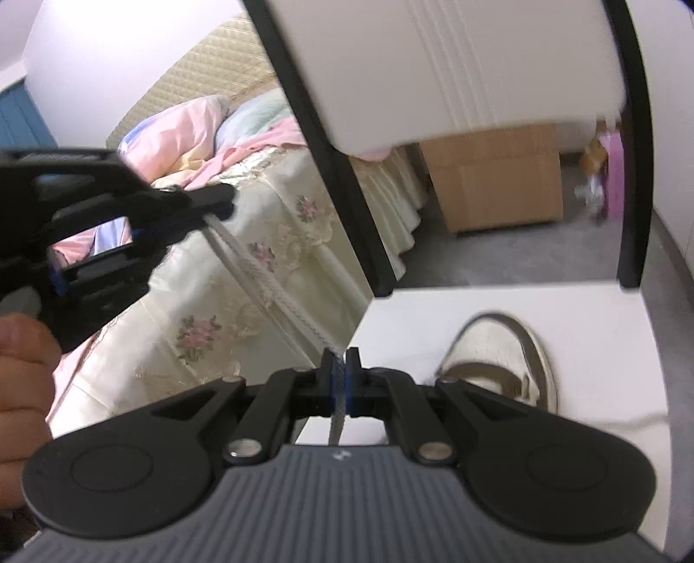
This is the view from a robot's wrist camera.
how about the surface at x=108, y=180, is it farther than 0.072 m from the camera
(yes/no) yes
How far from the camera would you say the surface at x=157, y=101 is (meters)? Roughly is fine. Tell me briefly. Depth: 1.31 m.
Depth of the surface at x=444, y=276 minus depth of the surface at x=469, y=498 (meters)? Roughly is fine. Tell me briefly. Roughly 0.93 m.
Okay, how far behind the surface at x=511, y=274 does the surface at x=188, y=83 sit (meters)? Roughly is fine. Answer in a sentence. My estimate is 0.33 m.
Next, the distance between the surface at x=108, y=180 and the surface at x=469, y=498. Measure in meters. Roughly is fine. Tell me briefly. Best guess: 0.16 m.
